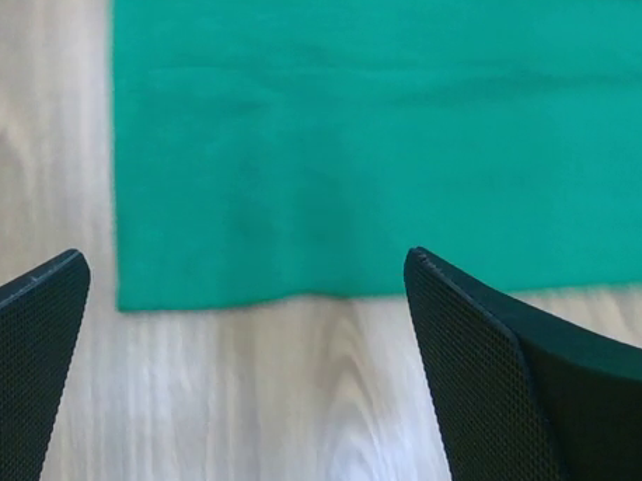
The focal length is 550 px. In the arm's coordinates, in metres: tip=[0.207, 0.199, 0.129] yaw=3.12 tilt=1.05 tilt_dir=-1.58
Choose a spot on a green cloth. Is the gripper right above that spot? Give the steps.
Green cloth: at (383, 52)
Spot straight below the gripper: (257, 274)
Gap right in the image: about 0.066 m
Gap up in the image: about 0.111 m
Image right, in the arm's axes = (cos(yaw), sin(yaw)) = (cos(3.12), sin(3.12)) = (-1.000, 0.022)
Image up, in the arm's axes = (-sin(yaw), cos(yaw)) = (-0.022, -1.000)
Move = gap right * image right + gap up * image up = 0.066 * (-1.000, 0.022) + 0.111 * (-0.022, -1.000) = (-0.068, -0.110) m
Goal = tip + move = (0.207, 0.199) + (-0.068, -0.110) = (0.139, 0.089) m
Distance to move = sqrt((-0.068)^2 + (-0.110)^2) = 0.129 m
Lined up (within 0.02 m)? 0.129 >= 0.02, so no
